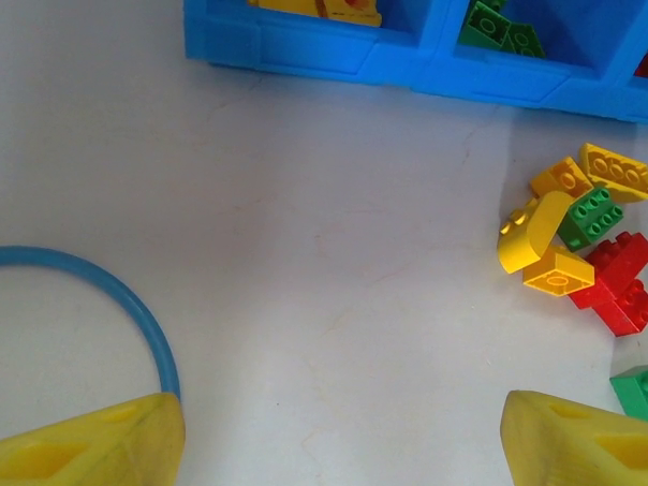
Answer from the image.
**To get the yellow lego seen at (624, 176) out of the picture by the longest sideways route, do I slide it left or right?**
Left

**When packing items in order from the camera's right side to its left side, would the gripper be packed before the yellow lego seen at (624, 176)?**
No

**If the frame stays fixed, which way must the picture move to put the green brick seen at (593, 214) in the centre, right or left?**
Left

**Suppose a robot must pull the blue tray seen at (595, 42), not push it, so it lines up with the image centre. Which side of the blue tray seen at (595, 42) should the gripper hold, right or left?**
Left

